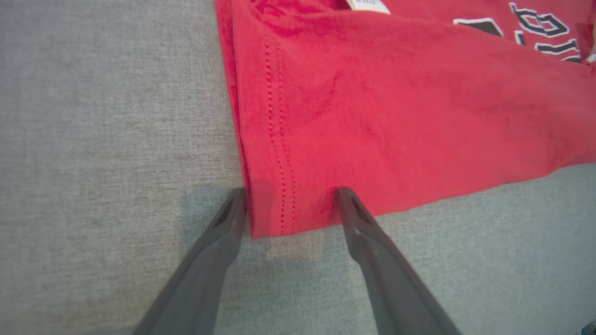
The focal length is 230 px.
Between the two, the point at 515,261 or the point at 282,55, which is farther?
the point at 515,261

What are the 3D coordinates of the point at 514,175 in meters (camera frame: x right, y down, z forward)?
(0.140, -0.002, 0.143)

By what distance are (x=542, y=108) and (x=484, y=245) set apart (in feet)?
0.322

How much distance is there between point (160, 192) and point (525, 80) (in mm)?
219

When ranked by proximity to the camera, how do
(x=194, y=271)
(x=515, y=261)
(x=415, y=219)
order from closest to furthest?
(x=194, y=271)
(x=415, y=219)
(x=515, y=261)

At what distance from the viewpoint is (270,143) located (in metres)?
0.100

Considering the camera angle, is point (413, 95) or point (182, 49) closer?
point (182, 49)

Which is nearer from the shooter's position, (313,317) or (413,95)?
(313,317)

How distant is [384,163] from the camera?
0.116 m

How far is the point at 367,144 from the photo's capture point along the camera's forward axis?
115 mm

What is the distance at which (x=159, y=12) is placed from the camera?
0.319ft

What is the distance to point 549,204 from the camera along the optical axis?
6.45 inches

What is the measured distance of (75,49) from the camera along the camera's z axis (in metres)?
0.086

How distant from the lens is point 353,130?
0.372 ft

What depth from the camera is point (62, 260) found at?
79 mm

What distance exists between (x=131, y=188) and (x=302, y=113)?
77mm

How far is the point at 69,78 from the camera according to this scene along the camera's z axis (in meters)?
0.085

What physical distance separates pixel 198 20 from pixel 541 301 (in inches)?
11.35

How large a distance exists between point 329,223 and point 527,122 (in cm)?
15.1

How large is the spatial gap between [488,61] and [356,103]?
3.78 inches

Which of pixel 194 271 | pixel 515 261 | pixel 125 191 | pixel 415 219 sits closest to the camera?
pixel 194 271

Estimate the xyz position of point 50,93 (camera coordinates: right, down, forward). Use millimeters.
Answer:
(-96, -33, 83)

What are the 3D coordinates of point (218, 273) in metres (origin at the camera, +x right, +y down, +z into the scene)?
(-0.026, 0.031, 0.073)
